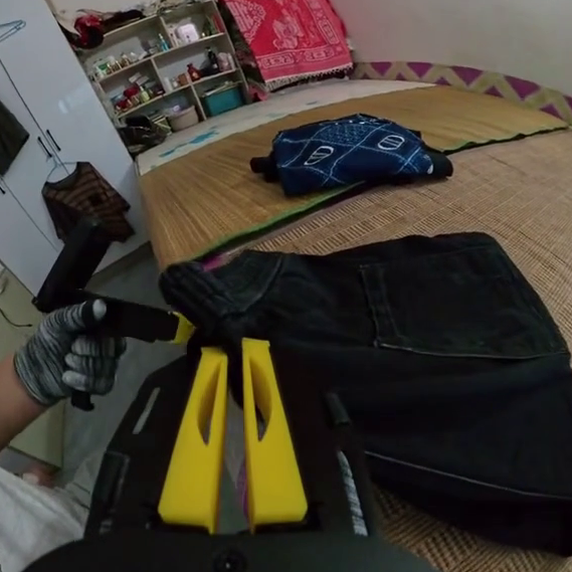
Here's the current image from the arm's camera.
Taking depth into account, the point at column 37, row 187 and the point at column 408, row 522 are 255.8cm apart.
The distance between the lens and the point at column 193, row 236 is 55.5cm.
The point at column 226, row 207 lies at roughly 62.4cm from the camera.
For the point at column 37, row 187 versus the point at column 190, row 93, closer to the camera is the point at column 37, row 187.
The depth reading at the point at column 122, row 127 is 179.1cm.
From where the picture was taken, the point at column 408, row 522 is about 17.0cm away.
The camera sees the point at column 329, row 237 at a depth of 47.6cm.
